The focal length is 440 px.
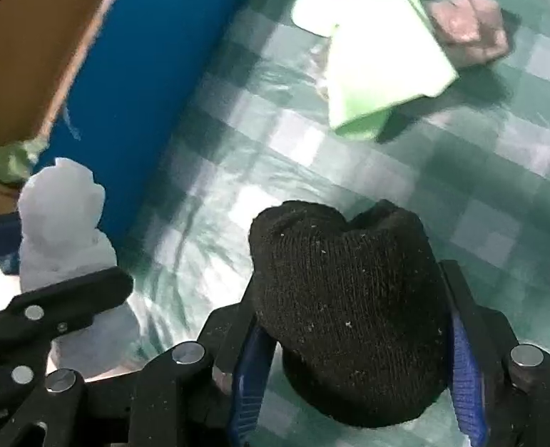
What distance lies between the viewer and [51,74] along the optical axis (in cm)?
44.0

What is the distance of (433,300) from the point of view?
9.3cm

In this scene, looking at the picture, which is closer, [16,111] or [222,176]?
[222,176]

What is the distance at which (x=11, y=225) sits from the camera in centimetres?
17.2

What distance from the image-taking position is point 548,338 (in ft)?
0.703

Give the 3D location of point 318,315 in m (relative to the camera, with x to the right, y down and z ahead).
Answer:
(0.009, 0.020, 0.092)

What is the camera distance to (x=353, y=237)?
9.3 centimetres

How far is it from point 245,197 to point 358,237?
0.730ft

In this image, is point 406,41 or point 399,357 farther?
point 406,41

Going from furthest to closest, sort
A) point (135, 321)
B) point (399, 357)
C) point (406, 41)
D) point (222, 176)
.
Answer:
point (222, 176) > point (406, 41) > point (135, 321) > point (399, 357)

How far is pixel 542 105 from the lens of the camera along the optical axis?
0.223m

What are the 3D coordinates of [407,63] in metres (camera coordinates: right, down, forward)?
(0.070, -0.086, 0.218)

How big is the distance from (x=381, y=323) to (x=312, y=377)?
0.071 feet

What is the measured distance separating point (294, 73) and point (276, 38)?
0.036 meters

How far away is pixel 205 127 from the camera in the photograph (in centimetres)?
33.2

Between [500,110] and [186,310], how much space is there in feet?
0.857

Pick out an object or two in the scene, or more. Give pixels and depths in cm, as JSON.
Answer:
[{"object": "black knit hat", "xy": [349, 305], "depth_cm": 9.0}]

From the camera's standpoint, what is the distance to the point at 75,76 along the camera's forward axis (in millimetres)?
244
